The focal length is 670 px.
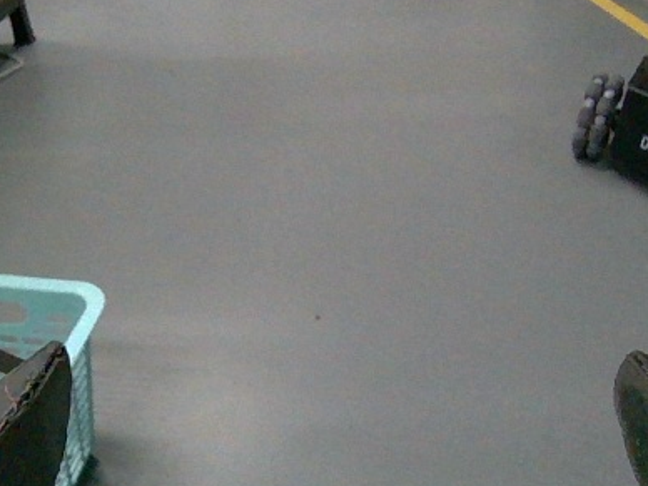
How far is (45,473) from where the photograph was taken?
8.9 cm

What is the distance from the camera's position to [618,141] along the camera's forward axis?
3.761ft

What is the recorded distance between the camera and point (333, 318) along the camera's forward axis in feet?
2.836

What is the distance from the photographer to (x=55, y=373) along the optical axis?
0.302ft
